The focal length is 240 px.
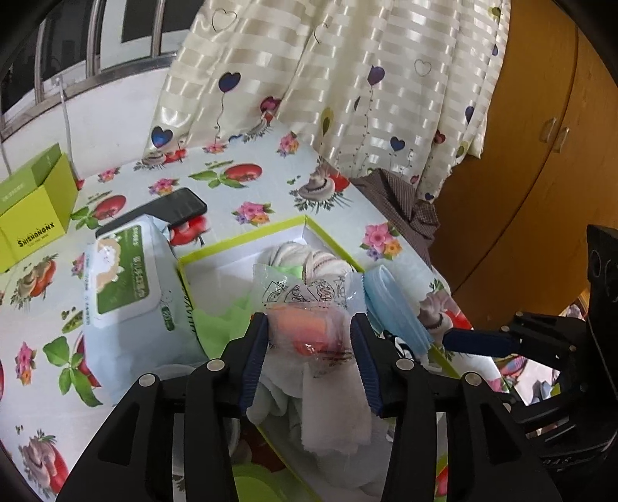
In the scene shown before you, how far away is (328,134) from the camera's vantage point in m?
0.51

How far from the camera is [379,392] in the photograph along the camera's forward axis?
69 millimetres

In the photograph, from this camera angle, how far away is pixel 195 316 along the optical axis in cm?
15.8

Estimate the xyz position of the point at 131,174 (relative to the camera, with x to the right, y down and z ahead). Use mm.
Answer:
(-342, -166, 348)

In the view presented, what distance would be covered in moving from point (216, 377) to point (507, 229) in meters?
0.94

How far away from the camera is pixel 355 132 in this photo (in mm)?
602

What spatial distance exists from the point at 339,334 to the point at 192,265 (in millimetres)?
161

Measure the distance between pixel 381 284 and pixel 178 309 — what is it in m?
0.15

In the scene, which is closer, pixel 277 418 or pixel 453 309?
pixel 277 418

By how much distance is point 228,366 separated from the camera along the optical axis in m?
0.08

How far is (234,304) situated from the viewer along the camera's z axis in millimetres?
211

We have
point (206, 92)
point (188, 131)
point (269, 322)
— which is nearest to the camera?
point (269, 322)

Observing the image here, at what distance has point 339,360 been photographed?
118 mm

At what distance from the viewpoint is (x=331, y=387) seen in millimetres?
112

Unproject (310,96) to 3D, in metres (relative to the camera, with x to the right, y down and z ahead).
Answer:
(0.007, -0.370, 0.450)

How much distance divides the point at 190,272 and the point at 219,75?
344 millimetres

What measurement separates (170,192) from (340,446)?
1.205 ft

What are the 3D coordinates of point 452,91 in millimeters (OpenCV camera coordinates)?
(438, -507, 482)

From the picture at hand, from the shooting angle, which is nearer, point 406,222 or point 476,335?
point 476,335

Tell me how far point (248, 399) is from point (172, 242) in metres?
0.24

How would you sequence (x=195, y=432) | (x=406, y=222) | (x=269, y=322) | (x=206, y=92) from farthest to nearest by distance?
(x=406, y=222)
(x=206, y=92)
(x=269, y=322)
(x=195, y=432)

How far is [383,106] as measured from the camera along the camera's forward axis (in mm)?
547

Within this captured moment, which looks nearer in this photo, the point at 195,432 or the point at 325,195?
the point at 195,432
